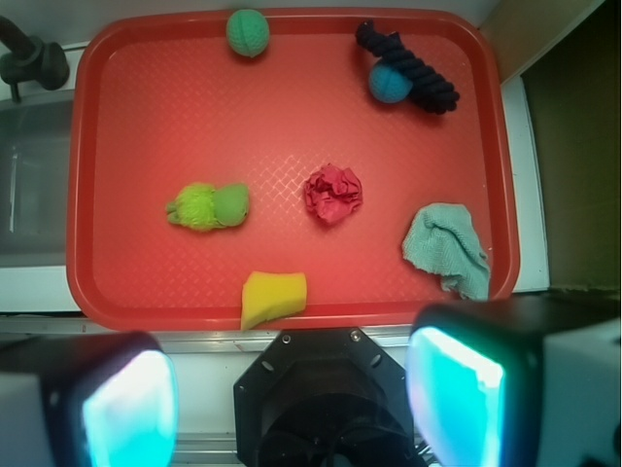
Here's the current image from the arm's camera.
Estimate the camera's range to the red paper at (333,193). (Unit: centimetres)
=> Its depth is about 26.2 centimetres.
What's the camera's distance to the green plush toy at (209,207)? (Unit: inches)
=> The green plush toy at (209,207) sits about 10.9 inches away.
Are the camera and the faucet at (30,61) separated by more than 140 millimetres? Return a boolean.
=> True
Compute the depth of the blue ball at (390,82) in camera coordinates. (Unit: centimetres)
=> The blue ball at (390,82) sits about 28.3 centimetres away.
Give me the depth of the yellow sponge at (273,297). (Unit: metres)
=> Somewhere near 0.273 metres.
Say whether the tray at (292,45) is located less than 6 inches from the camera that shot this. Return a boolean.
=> False
